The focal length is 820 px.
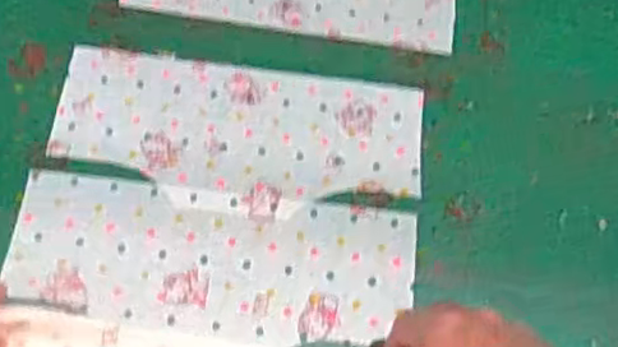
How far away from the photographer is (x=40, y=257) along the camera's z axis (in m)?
0.558

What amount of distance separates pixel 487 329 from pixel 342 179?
0.192 m

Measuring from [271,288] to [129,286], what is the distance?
0.097 metres

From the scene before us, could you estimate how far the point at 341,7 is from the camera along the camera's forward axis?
0.716 metres

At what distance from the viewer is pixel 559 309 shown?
0.586 metres

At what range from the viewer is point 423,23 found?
2.347 ft

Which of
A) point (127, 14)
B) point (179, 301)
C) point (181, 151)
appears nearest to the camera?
point (179, 301)

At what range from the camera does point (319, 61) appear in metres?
0.682

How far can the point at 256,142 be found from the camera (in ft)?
2.056

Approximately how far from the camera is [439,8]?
728 mm

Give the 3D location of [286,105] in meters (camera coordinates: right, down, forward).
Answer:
(-0.018, -0.054, 0.652)

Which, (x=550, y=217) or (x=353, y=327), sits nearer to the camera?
(x=353, y=327)

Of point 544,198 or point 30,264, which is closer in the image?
point 30,264

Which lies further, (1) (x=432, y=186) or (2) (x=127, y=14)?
(2) (x=127, y=14)

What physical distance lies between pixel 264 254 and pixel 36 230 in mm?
163

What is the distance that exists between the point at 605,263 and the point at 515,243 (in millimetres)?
65

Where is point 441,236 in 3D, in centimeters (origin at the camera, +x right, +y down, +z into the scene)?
(9.5, 4.6, 60.3)

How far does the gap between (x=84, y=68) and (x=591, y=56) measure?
42.8 cm

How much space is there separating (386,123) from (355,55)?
75 millimetres

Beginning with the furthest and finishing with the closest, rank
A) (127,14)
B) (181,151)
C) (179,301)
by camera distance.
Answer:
(127,14), (181,151), (179,301)

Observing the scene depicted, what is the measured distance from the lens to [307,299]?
56.3cm

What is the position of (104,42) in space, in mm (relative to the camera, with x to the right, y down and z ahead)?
(-169, -108, 667)

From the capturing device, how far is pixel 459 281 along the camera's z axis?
0.583m
